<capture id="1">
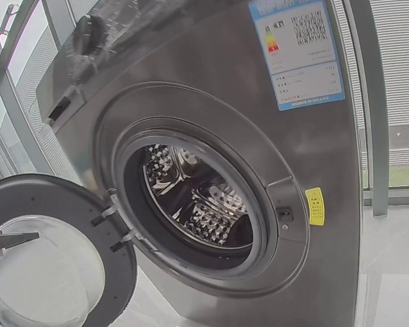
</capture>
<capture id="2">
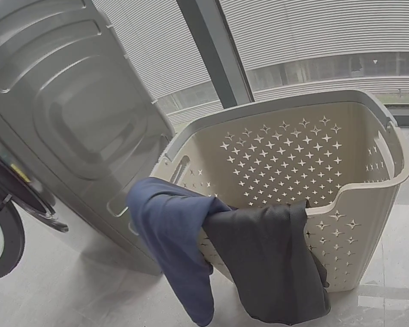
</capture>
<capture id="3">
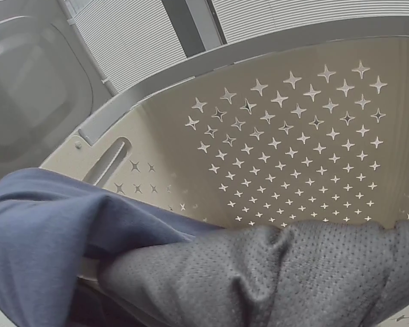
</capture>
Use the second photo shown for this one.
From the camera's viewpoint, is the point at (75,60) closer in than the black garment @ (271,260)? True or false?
false
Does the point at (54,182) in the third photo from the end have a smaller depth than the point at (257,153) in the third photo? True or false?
false
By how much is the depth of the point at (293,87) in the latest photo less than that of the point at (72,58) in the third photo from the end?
0.099 metres
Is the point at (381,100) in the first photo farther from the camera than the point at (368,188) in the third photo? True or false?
true
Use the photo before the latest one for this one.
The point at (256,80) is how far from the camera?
approximately 0.919 metres
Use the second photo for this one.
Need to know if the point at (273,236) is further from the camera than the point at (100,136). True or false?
false
